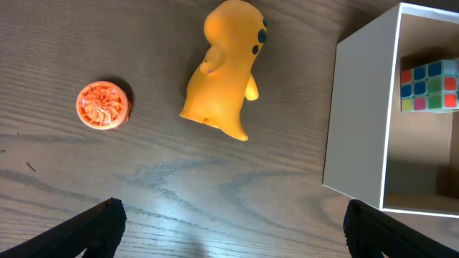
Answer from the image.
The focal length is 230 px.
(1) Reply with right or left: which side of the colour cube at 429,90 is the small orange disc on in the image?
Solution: left
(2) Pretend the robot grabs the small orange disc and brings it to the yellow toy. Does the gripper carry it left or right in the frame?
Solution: right
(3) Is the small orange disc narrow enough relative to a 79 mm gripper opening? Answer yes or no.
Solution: yes
